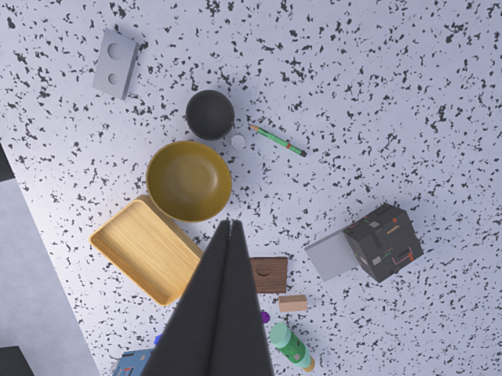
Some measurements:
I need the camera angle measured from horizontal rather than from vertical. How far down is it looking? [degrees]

73 deg

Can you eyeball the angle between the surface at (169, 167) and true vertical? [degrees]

50 deg

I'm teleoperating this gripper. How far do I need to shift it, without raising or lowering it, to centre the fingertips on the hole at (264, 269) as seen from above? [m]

0.24 meters

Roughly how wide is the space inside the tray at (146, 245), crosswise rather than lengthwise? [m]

0.12 meters

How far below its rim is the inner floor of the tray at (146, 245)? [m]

0.02 meters

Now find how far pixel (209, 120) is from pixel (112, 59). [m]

0.15 meters

